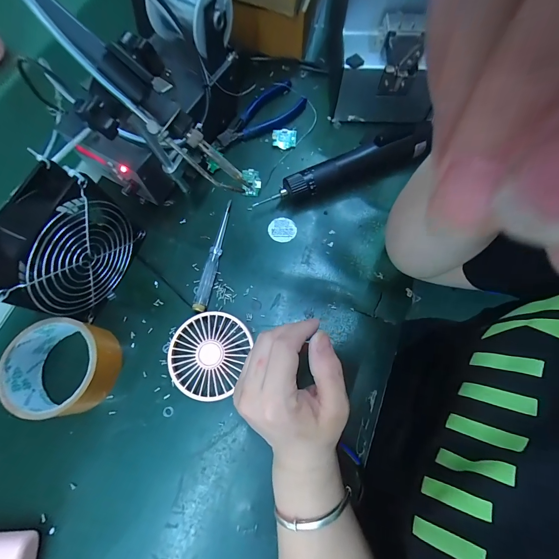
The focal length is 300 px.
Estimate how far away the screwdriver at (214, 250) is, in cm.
34.4
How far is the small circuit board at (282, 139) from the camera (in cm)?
39.5
